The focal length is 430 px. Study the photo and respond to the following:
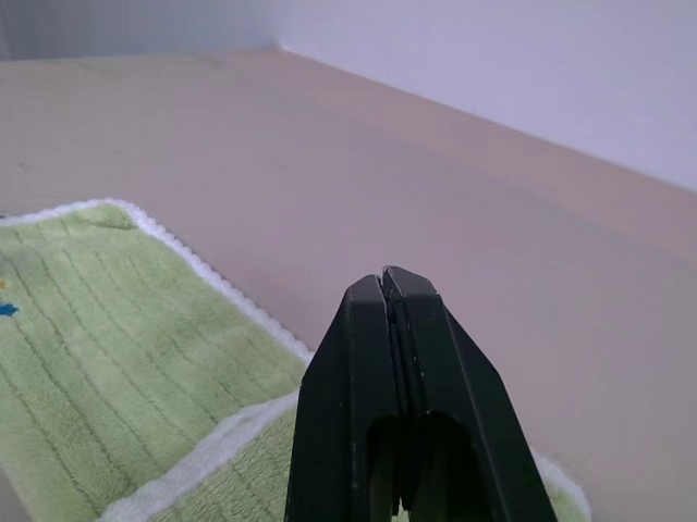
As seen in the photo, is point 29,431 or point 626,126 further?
point 626,126

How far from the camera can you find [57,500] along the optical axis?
14.8 centimetres

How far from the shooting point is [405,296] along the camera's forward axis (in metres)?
0.076

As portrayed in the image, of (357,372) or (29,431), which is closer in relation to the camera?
(357,372)

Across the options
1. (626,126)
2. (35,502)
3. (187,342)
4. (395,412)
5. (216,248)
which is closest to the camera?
(395,412)

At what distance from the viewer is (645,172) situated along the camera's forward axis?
499 millimetres

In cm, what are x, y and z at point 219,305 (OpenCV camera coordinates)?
(-6.7, 2.4, 23.4)

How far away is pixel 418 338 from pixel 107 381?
16.7 cm

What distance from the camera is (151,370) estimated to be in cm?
19.0

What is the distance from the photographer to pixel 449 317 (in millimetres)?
73

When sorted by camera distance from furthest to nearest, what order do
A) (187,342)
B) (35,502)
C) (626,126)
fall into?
(626,126) → (187,342) → (35,502)

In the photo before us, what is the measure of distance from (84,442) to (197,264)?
121 mm

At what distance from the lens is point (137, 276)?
248 mm

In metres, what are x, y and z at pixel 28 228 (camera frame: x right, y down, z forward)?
(-0.204, -0.020, 0.275)

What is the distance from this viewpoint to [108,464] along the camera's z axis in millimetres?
157

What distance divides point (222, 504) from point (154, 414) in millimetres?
47

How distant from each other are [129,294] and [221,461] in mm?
119

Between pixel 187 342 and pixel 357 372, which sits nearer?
pixel 357 372

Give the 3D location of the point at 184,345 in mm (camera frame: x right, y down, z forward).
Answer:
(-76, 41, 205)

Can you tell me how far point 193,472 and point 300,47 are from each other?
76.7cm

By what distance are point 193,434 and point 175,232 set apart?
0.162 metres

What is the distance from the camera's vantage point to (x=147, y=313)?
0.222 m

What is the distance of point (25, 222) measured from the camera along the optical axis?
0.923 feet
